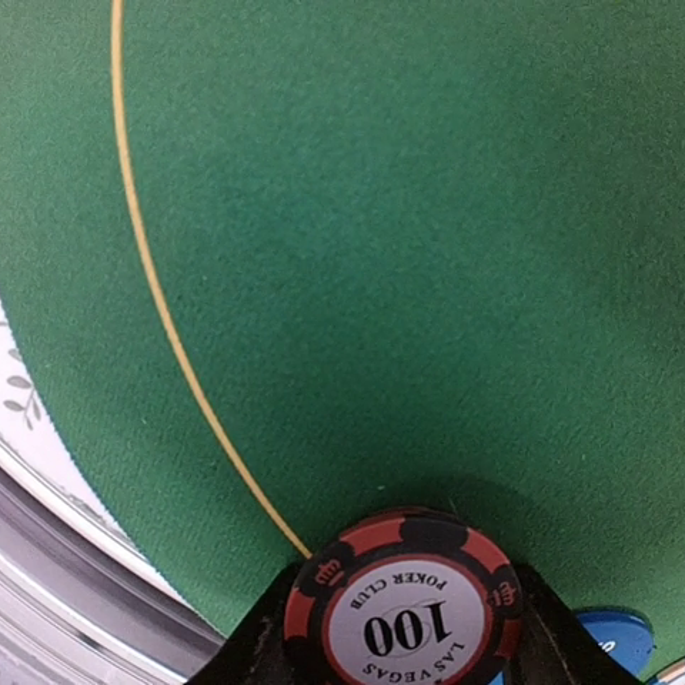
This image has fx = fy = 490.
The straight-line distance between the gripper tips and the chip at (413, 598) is 0.027 meters.
